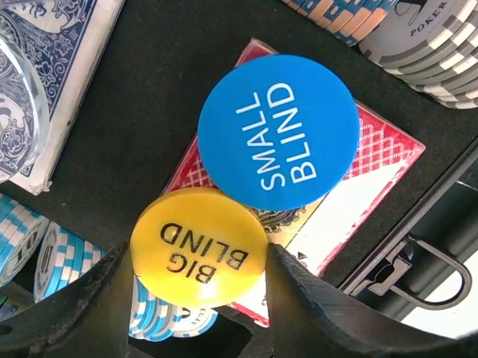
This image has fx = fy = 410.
**Question:** What's the actual width across the round blue plastic disc seen at [278, 130]? Round it. Use a full sentence.
**Answer:** From the image, the width of the round blue plastic disc seen at [278, 130] is estimated at 2 in.

**Question:** What gripper opening do I need for the round yellow plastic disc seen at [198, 238]? Round it. Use a full sentence.
**Answer:** Edge to edge, the round yellow plastic disc seen at [198, 238] spans 2 in.

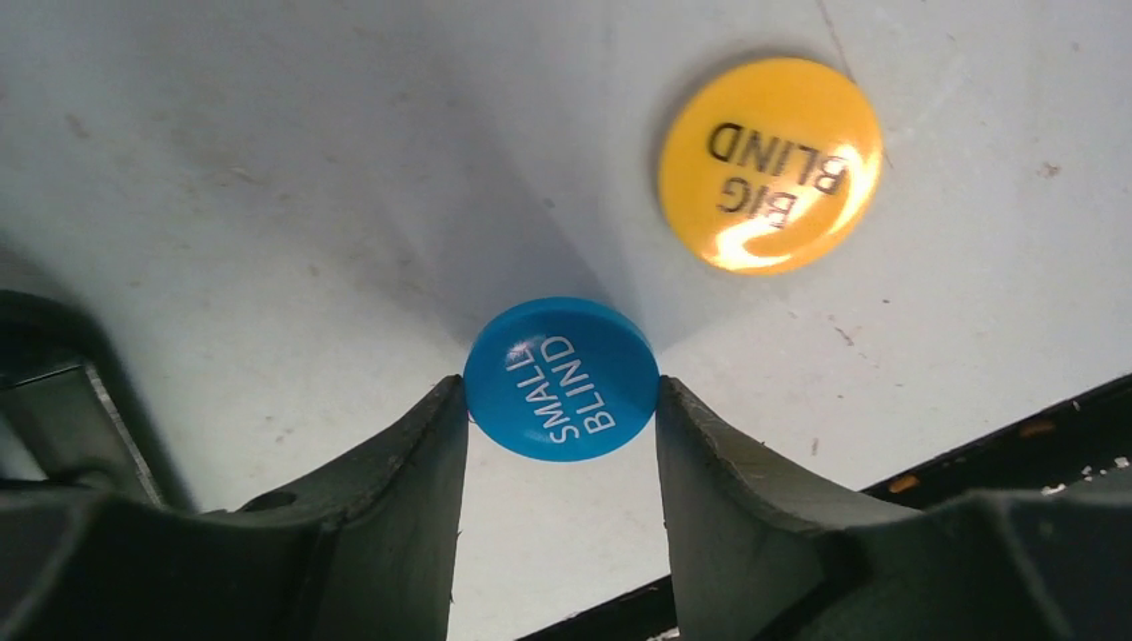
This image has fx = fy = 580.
**Question:** What's the actual width across the blue disc seen at [559, 370]? Round it. Use a full sentence.
**Answer:** From the image, the width of the blue disc seen at [559, 370] is estimated at 2 in.

**Question:** What gripper opening do I need for the yellow disc seen at [772, 152]? Round it. Use a full sentence.
**Answer:** Edge to edge, the yellow disc seen at [772, 152] spans 2 in.

